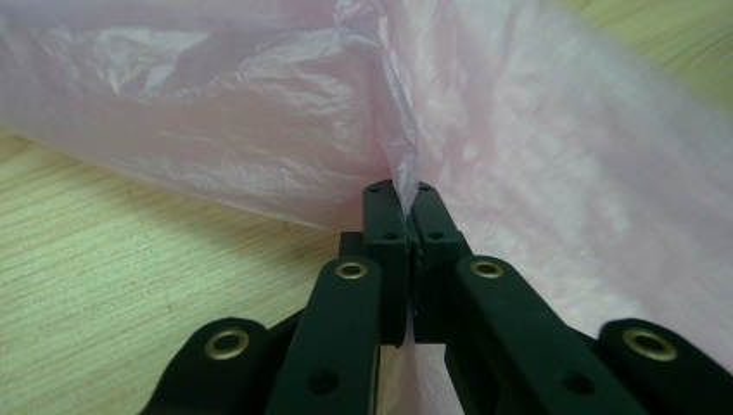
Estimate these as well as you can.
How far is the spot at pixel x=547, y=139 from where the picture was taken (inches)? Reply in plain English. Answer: It's 6.4 inches away.
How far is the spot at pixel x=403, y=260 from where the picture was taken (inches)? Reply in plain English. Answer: It's 3.2 inches away.
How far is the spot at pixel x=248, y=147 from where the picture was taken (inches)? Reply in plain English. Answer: It's 4.5 inches away.
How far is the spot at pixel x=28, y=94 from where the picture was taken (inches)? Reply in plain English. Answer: It's 4.2 inches away.
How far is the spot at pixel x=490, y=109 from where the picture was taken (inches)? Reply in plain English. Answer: It's 6.5 inches away.
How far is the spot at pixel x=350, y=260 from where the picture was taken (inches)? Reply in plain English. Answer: It's 3.0 inches away.
